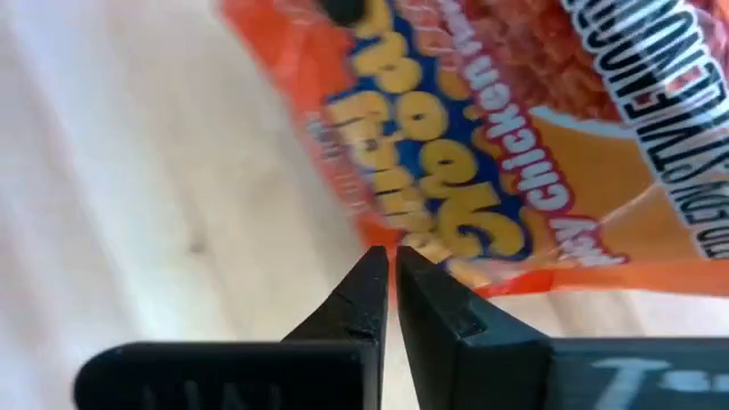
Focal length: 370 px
Distance from camera: which is greater, pixel (305,271) or pixel (607,165)?
Pixel (305,271)
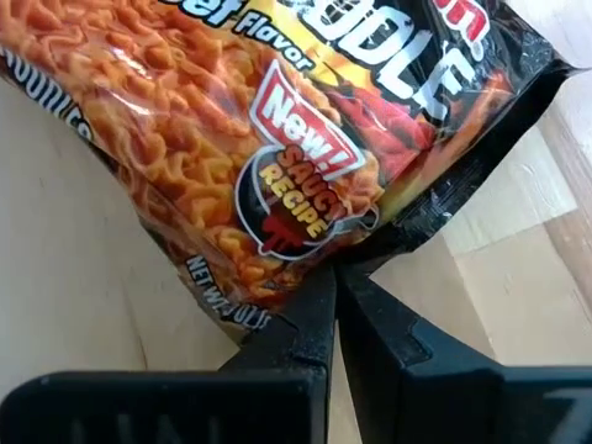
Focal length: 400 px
Distance from camera: which is greater, pixel (445,215) or pixel (444,348)?
Pixel (445,215)
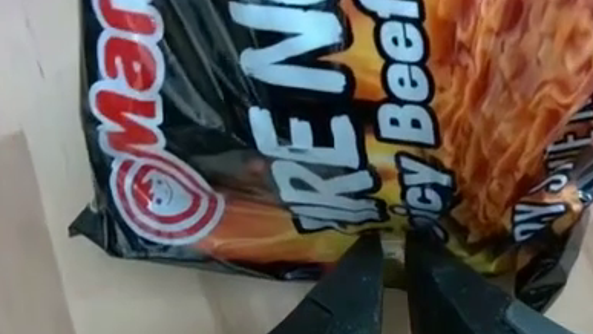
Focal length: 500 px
Distance from camera: which is greater, pixel (512,180) or pixel (13,278)?
Pixel (13,278)
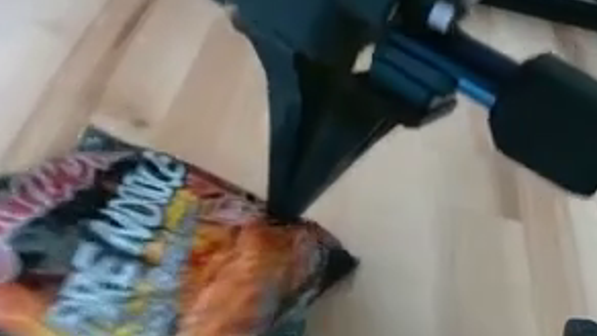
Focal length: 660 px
Distance from camera: which is greater, pixel (176,48) or pixel (168,257)?
Pixel (176,48)
